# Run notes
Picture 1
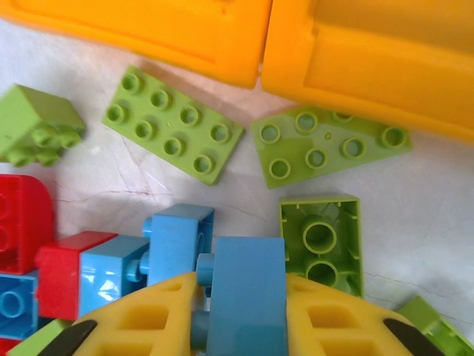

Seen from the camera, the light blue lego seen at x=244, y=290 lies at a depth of three inches.
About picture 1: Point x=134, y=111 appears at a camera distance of five inches.
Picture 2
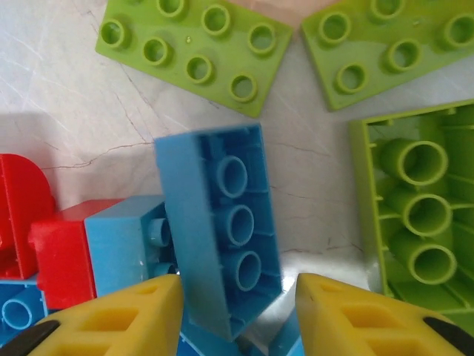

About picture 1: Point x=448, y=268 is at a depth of five inches.
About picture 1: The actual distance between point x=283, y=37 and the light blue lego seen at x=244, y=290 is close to three inches.
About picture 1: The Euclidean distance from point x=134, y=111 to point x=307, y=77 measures three inches.
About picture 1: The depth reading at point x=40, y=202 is six inches.
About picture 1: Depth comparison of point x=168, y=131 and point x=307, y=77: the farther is point x=168, y=131.
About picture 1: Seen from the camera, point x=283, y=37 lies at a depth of four inches.
